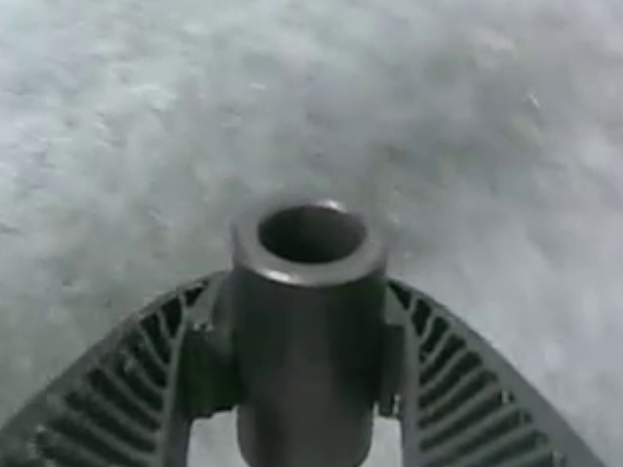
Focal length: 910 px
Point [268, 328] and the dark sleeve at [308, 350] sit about 0.6 cm from each other.
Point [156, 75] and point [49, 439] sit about 18.9 cm from each other.
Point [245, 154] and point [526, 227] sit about 8.0 cm from each other.
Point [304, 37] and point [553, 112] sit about 7.8 cm from each other.
